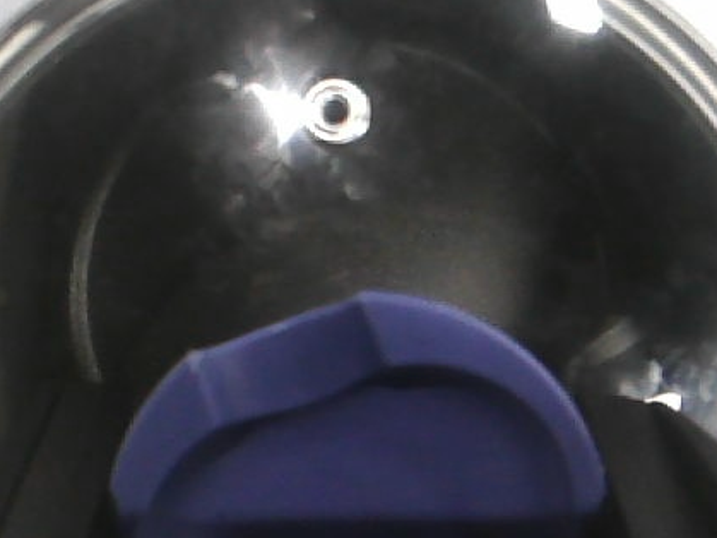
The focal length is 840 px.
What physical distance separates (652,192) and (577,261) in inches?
2.32

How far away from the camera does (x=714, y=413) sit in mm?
167

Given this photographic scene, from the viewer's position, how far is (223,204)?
0.764 feet

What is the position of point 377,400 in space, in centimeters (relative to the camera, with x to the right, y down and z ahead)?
(0.2, 1.4, 8.8)

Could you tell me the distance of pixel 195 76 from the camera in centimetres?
19.8

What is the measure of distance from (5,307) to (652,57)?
137mm

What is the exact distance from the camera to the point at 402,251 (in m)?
0.25

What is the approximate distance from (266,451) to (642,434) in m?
0.04

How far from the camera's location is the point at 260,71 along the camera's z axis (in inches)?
8.13

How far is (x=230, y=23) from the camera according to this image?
169mm

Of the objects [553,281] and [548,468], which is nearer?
[548,468]

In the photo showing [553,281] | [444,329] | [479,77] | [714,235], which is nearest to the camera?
[444,329]

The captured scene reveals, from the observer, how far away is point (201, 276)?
239 millimetres

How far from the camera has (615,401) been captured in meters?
0.11

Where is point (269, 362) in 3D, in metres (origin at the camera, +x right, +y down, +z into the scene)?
(-0.009, 0.010, 0.086)

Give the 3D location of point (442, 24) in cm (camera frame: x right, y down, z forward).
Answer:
(1.7, -4.9, 16.9)

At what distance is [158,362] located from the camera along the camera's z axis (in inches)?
9.57

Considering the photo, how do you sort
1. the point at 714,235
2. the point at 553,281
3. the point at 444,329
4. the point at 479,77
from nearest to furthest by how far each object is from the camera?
the point at 444,329 → the point at 714,235 → the point at 479,77 → the point at 553,281

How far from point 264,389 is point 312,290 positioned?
0.16 m

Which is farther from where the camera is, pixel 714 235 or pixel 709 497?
pixel 714 235

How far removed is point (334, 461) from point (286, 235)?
0.15 meters

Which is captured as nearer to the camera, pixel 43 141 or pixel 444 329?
pixel 444 329
